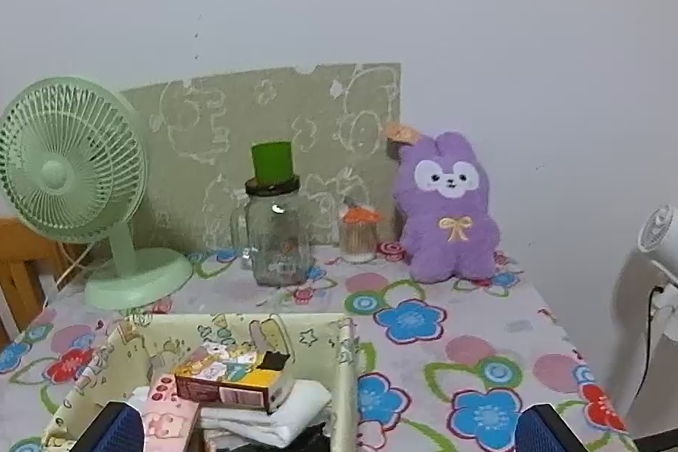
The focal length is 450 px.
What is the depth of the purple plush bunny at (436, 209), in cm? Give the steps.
Real span ≈ 11.5 cm
Edge pixels: (404, 215), (488, 202)
Apparent span = sqrt((488 - 404)^2 + (215 - 202)^2) = 85 px
Depth = focal length * real span / apparent span = 450 * 11.5 / 85 = 60.9 cm
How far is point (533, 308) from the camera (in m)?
0.51
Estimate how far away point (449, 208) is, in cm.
56.2
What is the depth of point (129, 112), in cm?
44.4
